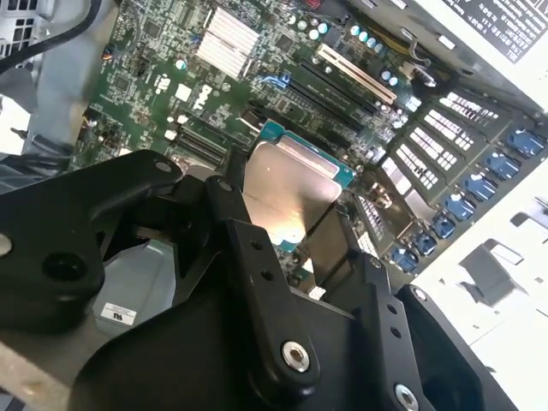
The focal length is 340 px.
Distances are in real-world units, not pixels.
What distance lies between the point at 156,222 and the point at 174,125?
0.830 feet

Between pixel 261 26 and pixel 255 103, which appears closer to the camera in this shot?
pixel 261 26

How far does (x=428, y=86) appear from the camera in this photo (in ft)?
0.897

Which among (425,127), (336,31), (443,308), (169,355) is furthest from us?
(443,308)

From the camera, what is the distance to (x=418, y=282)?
25.6 cm

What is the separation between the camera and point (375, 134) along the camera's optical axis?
0.351m

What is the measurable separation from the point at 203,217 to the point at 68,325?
48 millimetres

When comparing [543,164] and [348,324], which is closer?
[348,324]

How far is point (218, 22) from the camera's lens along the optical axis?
291 mm

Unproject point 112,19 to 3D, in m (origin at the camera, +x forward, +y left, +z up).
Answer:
(0.305, 0.146, 0.169)

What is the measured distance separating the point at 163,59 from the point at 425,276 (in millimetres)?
293

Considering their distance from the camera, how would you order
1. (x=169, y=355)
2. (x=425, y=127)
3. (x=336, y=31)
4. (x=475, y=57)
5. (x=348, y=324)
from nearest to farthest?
(x=169, y=355) < (x=348, y=324) < (x=475, y=57) < (x=336, y=31) < (x=425, y=127)

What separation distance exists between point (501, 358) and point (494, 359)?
1.2cm

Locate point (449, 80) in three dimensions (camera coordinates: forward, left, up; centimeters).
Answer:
(26.7, -14.0, 9.9)

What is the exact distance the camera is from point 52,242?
0.210ft

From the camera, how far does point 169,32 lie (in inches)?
11.83

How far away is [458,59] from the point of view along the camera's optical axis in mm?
221

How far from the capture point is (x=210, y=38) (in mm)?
297

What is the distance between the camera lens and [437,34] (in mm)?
199

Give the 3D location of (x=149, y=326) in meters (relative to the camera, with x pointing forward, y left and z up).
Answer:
(0.064, 0.024, -0.023)

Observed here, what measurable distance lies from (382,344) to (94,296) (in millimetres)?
61

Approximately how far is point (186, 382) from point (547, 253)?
57.7 cm

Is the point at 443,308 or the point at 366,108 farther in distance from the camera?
the point at 443,308
